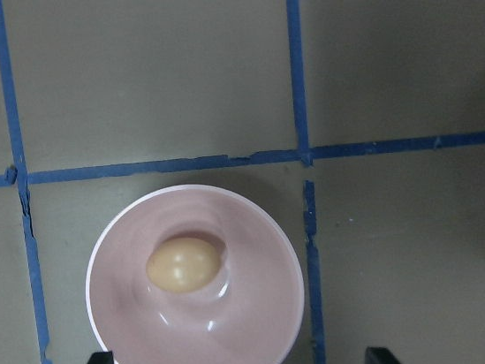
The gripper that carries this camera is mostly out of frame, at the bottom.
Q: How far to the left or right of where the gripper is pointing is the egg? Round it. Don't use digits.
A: Left three centimetres.
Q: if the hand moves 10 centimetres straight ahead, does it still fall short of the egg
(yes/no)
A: Yes.
